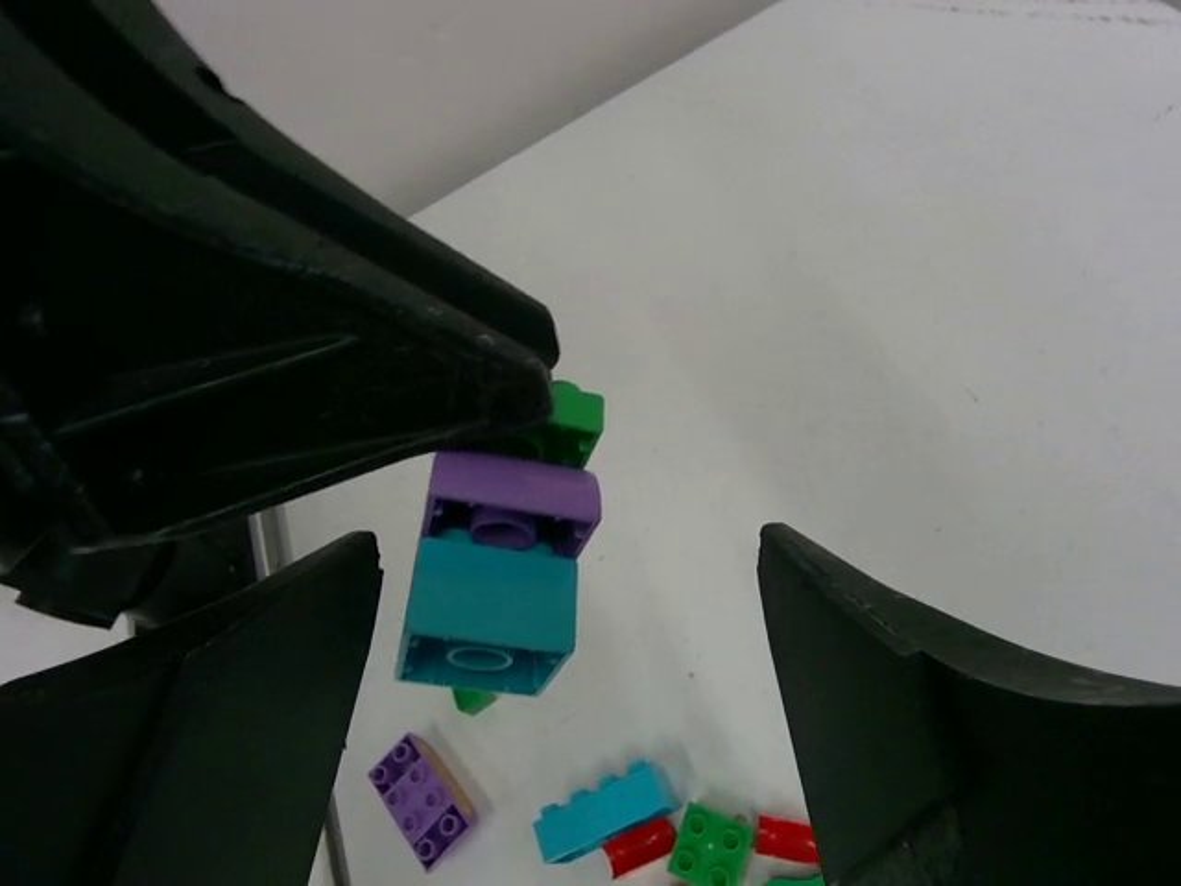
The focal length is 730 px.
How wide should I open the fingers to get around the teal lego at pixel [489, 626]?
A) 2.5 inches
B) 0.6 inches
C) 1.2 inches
C)
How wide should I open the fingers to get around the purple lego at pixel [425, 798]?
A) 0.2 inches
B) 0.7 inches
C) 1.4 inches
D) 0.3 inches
C)
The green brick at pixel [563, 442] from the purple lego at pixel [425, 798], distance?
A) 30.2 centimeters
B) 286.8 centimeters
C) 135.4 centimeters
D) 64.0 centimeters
A)
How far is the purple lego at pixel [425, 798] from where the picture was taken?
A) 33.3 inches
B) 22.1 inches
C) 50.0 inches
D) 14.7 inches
D)
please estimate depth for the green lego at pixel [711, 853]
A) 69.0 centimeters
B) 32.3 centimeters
B)
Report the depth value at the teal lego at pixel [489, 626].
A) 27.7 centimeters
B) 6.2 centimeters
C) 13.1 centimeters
C)
